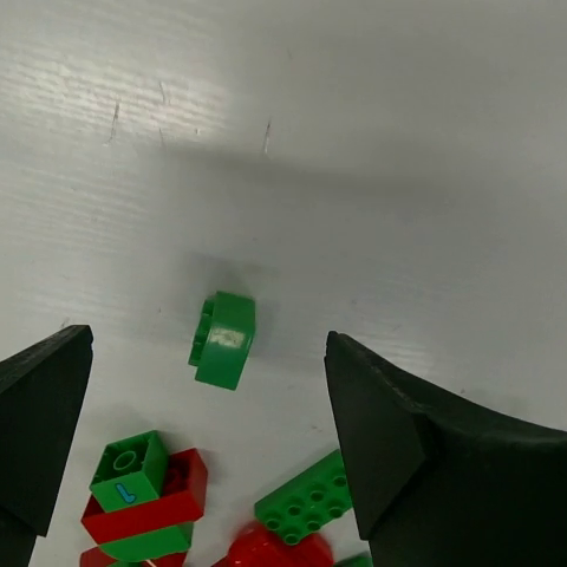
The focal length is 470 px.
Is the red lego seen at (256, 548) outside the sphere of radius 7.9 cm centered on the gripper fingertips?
Yes
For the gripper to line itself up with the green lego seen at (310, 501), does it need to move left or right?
right
